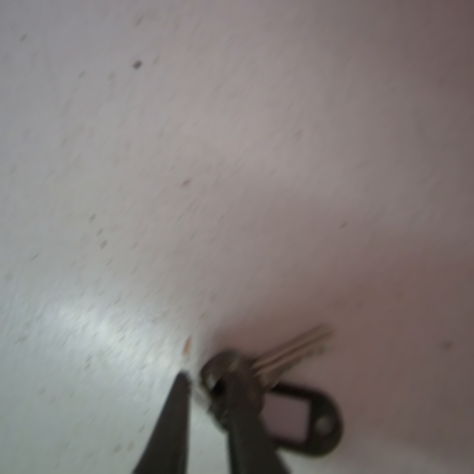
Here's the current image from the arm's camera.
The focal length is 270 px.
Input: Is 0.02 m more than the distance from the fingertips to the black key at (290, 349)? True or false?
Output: false
